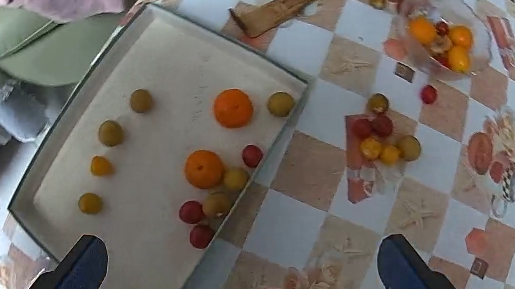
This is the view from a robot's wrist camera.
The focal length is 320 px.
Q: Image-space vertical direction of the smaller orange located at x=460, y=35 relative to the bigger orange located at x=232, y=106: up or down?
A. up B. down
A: A
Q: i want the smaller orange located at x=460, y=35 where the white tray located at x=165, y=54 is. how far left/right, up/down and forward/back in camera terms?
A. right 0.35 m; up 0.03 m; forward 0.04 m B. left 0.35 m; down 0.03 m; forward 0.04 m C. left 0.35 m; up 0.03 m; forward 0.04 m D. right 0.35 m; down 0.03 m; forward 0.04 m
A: B
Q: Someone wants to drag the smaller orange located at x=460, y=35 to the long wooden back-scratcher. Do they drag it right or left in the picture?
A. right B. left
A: B
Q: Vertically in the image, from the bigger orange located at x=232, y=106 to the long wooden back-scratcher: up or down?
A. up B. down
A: A
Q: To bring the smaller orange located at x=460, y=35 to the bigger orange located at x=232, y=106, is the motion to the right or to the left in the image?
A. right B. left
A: B
